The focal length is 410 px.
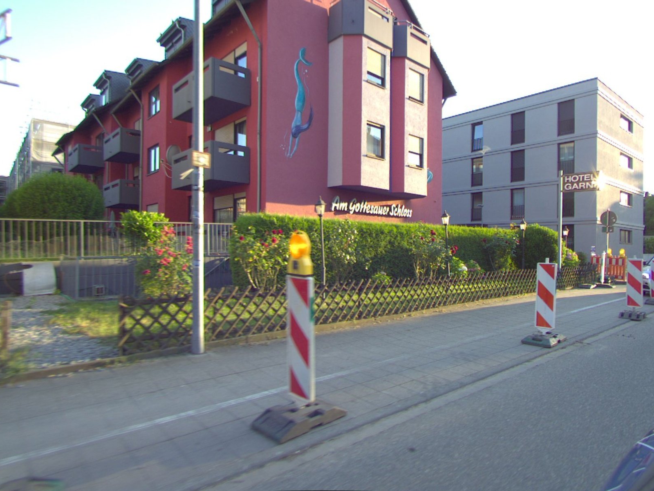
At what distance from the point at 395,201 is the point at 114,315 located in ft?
45.8

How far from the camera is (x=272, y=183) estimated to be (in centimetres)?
1418

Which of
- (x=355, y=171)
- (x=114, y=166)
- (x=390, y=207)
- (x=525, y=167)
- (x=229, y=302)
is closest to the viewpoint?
(x=229, y=302)

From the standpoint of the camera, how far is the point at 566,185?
1604 cm

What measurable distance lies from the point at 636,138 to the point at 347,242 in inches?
1368

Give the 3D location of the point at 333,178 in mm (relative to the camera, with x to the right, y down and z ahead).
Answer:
(243, -2496, 15724)

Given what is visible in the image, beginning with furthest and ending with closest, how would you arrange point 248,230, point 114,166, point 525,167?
point 525,167 > point 114,166 > point 248,230

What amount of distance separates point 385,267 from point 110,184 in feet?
60.0

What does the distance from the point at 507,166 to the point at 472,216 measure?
15.8ft

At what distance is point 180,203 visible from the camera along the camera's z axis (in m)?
19.0

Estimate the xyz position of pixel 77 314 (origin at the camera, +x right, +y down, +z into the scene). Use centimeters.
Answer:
(-415, 110, 672)

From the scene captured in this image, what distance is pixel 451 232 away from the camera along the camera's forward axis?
15.0 m

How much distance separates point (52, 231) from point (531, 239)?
55.3 ft

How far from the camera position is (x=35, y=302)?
811 cm

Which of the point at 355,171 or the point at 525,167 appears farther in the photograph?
the point at 525,167

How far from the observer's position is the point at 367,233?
12.1 metres

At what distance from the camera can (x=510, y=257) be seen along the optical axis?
18.4 meters

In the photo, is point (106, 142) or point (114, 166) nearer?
point (106, 142)

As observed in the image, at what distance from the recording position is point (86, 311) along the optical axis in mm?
7194

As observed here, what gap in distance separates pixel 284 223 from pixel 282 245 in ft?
6.47

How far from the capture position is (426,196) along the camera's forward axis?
20326 mm

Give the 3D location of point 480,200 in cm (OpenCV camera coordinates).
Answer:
(1372, -387, 3622)

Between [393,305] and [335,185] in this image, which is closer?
[393,305]
